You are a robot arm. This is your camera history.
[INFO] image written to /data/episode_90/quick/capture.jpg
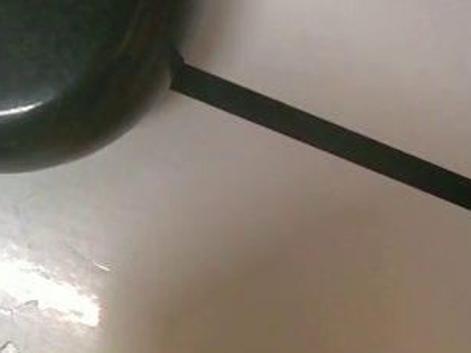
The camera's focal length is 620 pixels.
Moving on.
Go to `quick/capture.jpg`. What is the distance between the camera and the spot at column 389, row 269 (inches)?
approximately 3.4 inches

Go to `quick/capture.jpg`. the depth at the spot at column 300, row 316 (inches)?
approximately 3.5 inches

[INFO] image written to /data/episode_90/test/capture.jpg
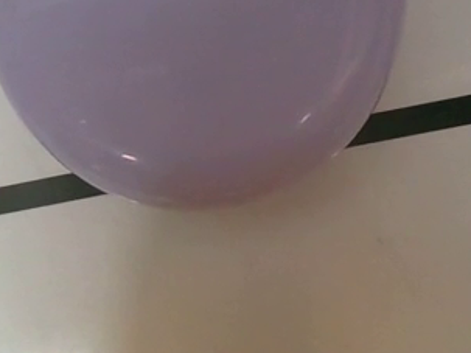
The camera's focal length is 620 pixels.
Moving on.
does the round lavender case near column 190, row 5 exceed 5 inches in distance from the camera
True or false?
false

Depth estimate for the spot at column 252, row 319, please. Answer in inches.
approximately 3.5 inches

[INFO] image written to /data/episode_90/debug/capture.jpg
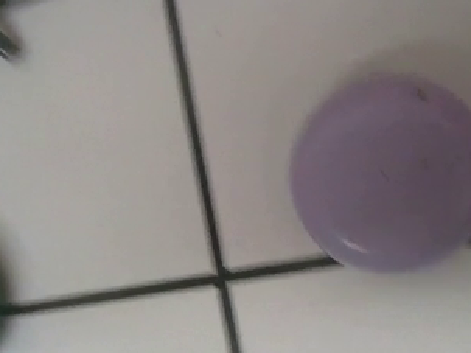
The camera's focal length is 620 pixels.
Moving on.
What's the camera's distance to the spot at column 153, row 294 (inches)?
approximately 7.3 inches

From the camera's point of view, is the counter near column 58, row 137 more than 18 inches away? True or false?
false

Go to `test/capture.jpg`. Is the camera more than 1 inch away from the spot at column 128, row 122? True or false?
true

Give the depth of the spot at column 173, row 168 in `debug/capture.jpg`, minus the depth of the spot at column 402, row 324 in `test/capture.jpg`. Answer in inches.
3.8 inches

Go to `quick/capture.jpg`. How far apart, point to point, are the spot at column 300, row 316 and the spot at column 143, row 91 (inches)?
approximately 1.6 inches

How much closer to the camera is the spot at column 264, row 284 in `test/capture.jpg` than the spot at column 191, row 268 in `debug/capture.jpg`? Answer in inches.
3.7 inches

